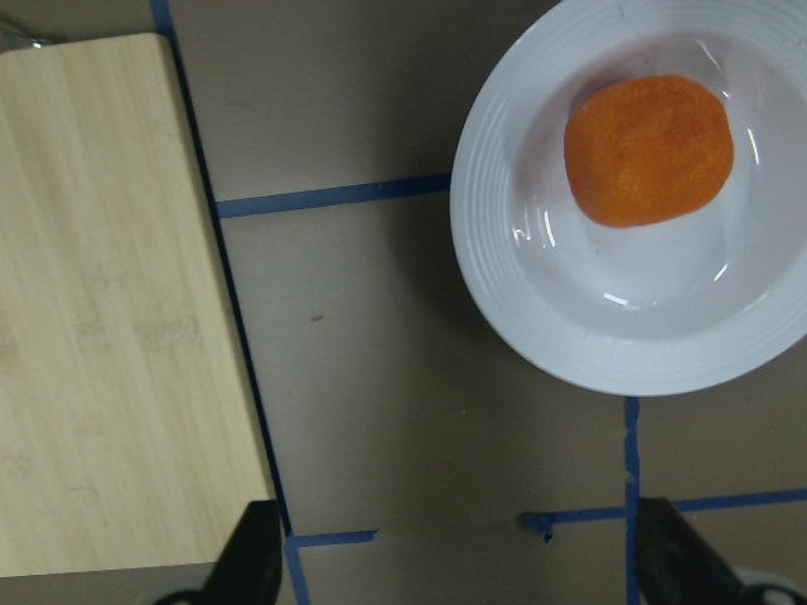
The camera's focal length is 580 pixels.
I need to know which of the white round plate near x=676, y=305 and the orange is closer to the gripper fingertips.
the orange
